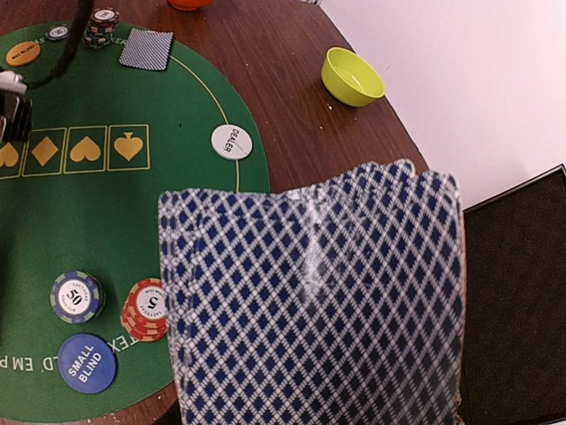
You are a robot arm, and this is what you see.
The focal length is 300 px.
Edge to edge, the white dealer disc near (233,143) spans 4.7 centimetres.
